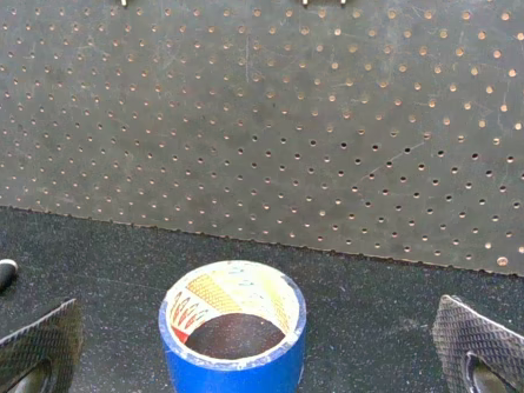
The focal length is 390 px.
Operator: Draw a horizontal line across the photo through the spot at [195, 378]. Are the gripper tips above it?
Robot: Yes.
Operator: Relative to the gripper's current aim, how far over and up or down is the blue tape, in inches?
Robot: Shift 0.1 inches right and 4.6 inches down.
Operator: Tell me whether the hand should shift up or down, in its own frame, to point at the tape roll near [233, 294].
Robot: It's down in the gripper's frame.
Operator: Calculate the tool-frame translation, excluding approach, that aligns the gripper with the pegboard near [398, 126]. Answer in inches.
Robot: You'd move 4.3 inches right and 1.3 inches down.
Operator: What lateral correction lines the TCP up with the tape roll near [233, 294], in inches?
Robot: 0.8 inches left, approximately.
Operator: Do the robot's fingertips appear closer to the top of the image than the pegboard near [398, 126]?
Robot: No.
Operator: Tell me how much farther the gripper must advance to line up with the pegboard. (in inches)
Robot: Around 8.9 inches forward.
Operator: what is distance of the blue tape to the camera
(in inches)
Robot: Depth: 8.2 inches.
